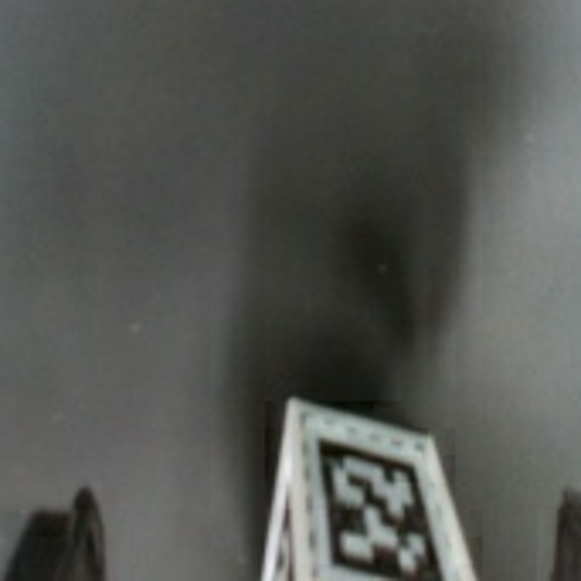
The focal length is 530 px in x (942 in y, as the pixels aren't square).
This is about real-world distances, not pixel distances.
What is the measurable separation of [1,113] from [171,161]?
28 mm

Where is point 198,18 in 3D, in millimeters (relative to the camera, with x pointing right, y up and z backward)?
(-15, 26, -89)

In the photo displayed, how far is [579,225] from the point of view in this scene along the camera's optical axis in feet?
0.34

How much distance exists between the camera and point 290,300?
0.10 meters

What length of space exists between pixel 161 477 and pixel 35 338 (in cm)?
2.8

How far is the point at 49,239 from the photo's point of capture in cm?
9.6

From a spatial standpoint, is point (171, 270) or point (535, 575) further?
point (535, 575)

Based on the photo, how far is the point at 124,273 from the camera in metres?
0.10

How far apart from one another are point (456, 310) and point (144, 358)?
0.06 m

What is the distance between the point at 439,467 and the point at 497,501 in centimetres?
2.1

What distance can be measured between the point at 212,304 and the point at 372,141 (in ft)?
0.11

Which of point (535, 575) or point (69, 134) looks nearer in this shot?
point (69, 134)

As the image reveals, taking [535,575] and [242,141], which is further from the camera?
[535,575]

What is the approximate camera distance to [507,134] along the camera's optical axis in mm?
98

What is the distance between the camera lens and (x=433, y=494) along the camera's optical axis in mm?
100

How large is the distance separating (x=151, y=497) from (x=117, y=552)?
0.034ft

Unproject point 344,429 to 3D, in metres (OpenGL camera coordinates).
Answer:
(0.011, -0.015, -0.105)

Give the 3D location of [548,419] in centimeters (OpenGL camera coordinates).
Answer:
(5.5, -1.5, -11.4)

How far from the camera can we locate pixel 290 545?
91 millimetres

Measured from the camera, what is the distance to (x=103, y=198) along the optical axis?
95 mm

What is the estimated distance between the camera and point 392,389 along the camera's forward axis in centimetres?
10.9
